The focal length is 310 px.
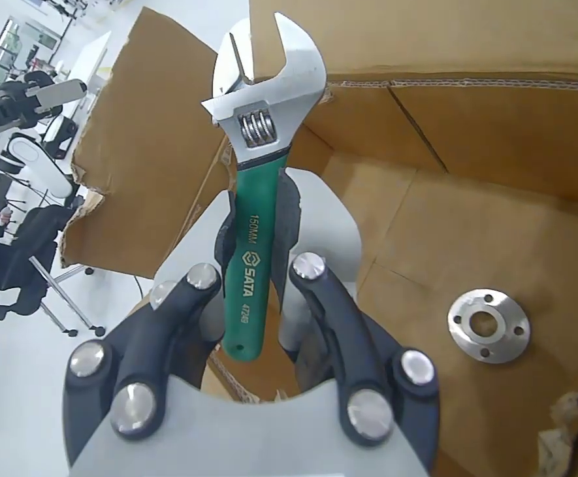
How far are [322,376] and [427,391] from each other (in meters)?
0.02

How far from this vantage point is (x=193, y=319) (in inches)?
3.17

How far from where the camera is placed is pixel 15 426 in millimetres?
2523

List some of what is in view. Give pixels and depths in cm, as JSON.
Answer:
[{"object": "open cardboard box", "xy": [511, 144], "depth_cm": 20.3}, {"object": "green-handled adjustable wrench", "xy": [254, 171], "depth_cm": 11.8}, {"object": "round metal flange", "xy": [486, 327], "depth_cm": 27.1}]

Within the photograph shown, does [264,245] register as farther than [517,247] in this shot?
No

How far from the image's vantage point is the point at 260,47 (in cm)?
25.3

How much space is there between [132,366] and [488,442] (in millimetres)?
292

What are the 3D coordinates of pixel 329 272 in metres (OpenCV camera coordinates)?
(0.010, 0.009, 0.088)

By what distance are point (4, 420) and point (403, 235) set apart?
4002 millimetres

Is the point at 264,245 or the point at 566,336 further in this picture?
the point at 566,336

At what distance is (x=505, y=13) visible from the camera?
0.442 feet

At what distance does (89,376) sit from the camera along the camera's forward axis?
0.07 meters

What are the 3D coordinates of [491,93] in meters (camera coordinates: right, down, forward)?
(0.106, -0.075, 0.161)

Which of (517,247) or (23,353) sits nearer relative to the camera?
(517,247)

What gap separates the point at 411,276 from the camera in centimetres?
32.0

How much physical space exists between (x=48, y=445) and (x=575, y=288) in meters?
2.97

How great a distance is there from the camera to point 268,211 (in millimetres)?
122

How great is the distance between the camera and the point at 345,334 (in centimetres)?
7.5
